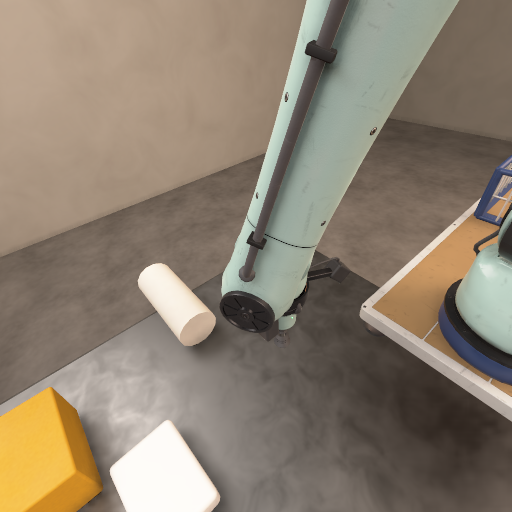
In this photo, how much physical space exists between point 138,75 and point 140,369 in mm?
2469

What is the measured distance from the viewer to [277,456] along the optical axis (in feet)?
1.754

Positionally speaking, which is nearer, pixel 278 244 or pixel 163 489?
pixel 278 244

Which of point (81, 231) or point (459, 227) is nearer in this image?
point (459, 227)

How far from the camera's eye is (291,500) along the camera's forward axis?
48.6 cm

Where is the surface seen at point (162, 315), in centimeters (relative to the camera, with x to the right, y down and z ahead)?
(-23.2, 14.8, 72.6)

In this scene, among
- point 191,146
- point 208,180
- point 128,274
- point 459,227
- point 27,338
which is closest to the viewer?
point 459,227

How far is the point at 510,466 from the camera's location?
0.502m

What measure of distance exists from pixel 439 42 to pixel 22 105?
431.3cm

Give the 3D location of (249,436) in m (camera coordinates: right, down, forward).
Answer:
(-0.013, 0.347, 0.562)

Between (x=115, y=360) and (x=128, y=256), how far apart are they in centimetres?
164.2

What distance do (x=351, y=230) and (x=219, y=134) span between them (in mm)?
1741

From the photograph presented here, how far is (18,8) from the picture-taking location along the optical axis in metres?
1.769

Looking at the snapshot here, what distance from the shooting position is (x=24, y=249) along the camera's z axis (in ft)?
7.746

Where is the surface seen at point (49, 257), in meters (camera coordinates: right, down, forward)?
(-1.594, 0.012, 2.258)

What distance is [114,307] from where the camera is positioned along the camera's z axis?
5.984 ft

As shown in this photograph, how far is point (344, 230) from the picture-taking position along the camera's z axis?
228.0 centimetres

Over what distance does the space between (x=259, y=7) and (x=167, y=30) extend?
97.8 centimetres

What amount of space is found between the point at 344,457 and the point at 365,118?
1.936 ft

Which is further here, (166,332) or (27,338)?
(27,338)

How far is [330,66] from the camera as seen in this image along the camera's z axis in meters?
0.122

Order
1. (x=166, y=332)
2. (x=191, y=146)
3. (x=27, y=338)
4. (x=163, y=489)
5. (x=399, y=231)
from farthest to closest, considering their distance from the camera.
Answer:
(x=191, y=146)
(x=399, y=231)
(x=27, y=338)
(x=166, y=332)
(x=163, y=489)

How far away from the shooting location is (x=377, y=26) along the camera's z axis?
0.108 meters
